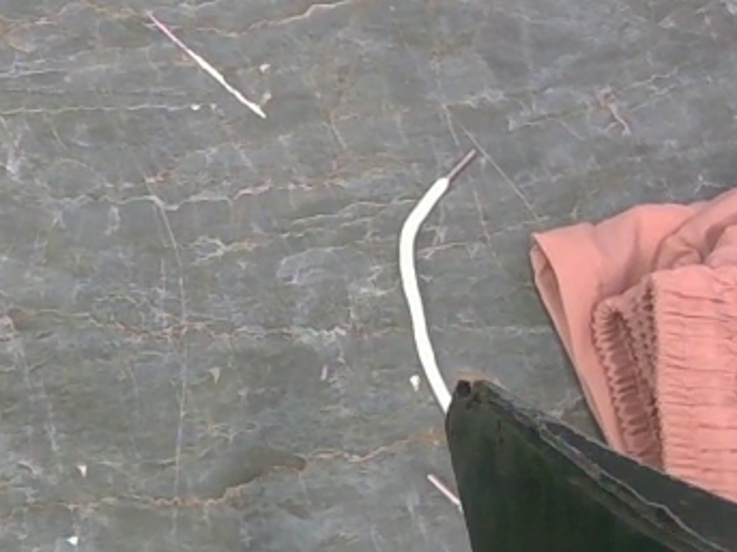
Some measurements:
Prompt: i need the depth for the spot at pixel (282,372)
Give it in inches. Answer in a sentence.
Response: From the lens, the spot at pixel (282,372) is about 13.2 in away.

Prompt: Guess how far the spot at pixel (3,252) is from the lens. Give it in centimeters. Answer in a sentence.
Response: In this image, the depth of the spot at pixel (3,252) is roughly 33.0 cm.

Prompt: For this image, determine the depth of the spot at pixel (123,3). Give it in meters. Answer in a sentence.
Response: The spot at pixel (123,3) is at a depth of 0.382 m.

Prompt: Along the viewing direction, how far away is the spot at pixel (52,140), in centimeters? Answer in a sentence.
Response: In this image, the depth of the spot at pixel (52,140) is roughly 35.1 cm.

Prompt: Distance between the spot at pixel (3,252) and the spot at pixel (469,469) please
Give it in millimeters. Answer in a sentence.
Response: The real-world distance between the spot at pixel (3,252) and the spot at pixel (469,469) is approximately 241 mm.

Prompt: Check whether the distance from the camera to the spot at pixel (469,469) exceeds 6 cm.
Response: Yep.

